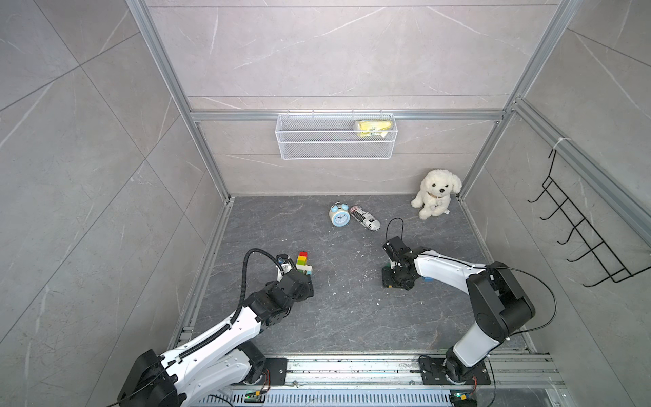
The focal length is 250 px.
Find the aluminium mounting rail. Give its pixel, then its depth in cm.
(389, 372), 76.2 cm
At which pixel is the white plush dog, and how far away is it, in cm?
(433, 196), 106.0 cm
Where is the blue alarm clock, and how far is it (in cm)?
(339, 214), 106.5 cm
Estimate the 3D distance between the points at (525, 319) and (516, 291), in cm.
5.4
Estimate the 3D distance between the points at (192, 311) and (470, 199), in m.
1.328
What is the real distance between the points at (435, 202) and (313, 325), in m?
0.710
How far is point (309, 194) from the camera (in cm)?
123.7
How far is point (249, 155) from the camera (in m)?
1.093
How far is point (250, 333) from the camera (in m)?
0.528
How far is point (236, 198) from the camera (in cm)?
123.0
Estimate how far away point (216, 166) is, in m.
1.132
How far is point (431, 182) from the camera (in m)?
1.025
